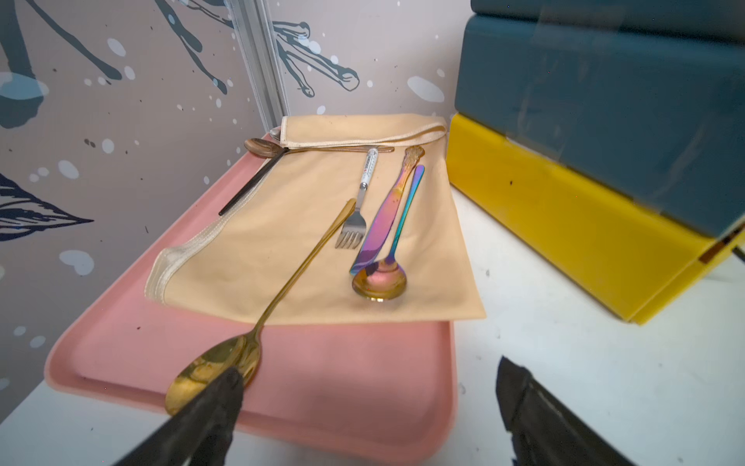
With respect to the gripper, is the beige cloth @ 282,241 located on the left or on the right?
left
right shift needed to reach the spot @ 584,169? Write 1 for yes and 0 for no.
1
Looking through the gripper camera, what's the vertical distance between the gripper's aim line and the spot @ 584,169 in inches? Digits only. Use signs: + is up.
1.8
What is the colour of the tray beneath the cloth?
The tray is pink.
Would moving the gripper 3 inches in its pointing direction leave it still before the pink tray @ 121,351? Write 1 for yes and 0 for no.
0
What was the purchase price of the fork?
Cannot be determined from the photo.
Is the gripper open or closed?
The gripper is open.
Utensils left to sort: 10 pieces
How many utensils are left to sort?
There are 10 pieces left to sort.
